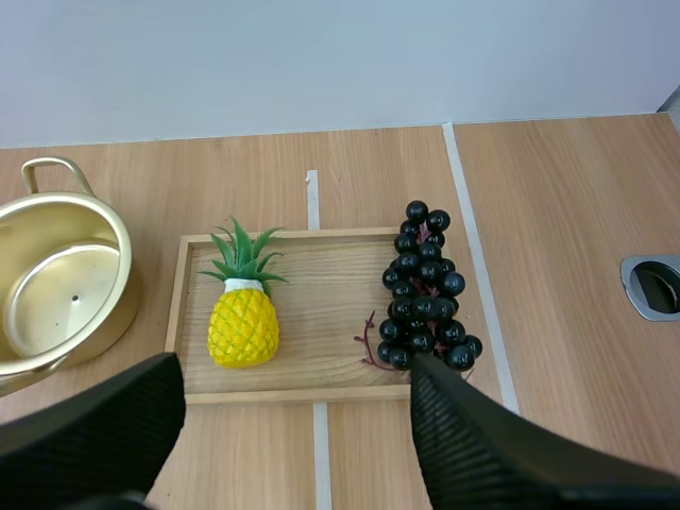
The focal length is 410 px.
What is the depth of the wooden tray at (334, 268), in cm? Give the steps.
True size: about 15.7 cm
Edge pixels: (282, 231), (288, 400)
Size in pixels = sqrt((288 - 282)^2 + (400 - 231)^2) = 169 px
Distance = focal length * true size / size in pixels = 410 * 15.7 / 169 = 38.1 cm
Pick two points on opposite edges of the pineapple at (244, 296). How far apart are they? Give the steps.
True size: about 12.4 cm
Edge pixels: (238, 223), (250, 366)
Size in pixels = sqrt((250 - 238)^2 + (366 - 223)^2) = 144 px
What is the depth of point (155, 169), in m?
0.472
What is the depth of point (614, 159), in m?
0.463
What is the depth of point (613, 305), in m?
0.390
